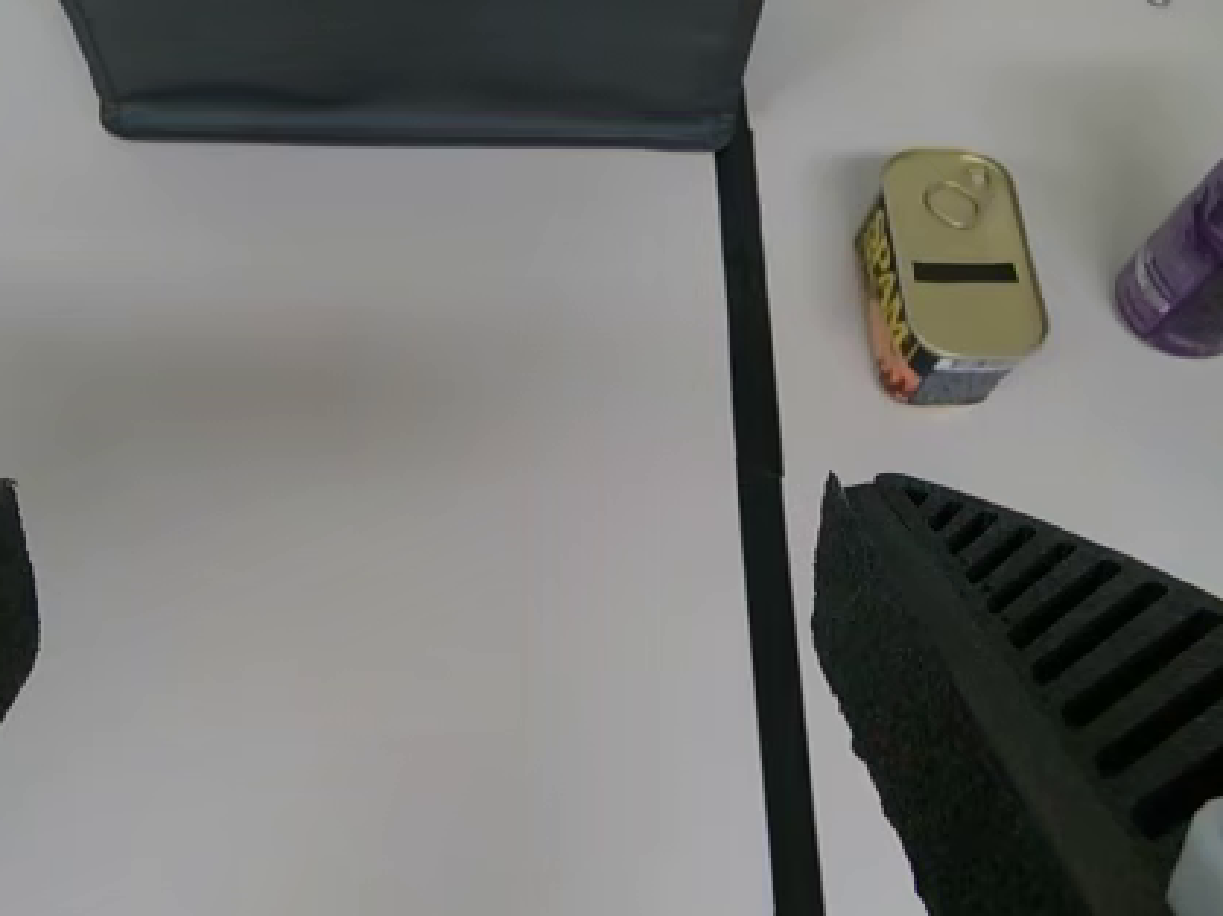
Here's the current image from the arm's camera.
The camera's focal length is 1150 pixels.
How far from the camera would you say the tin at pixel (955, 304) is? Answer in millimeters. about 458 mm
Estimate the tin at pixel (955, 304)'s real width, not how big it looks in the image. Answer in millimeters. about 64 mm
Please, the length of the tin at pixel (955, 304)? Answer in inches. about 4.3 in
